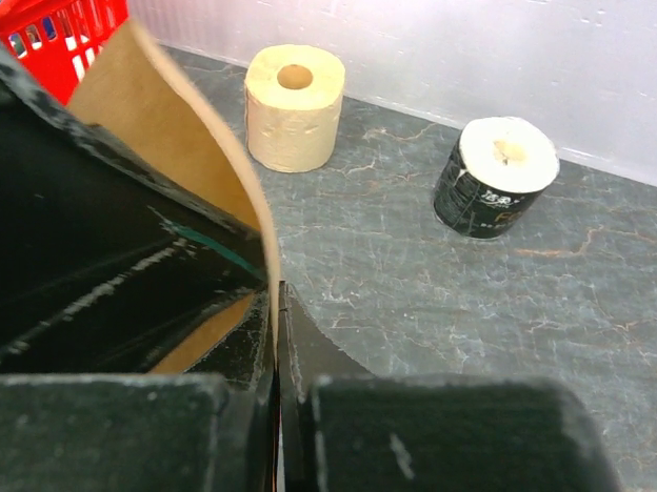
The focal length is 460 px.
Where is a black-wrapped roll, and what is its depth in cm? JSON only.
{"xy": [500, 170], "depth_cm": 45.4}
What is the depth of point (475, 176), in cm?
45.8
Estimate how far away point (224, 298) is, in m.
0.126
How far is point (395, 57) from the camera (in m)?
0.578
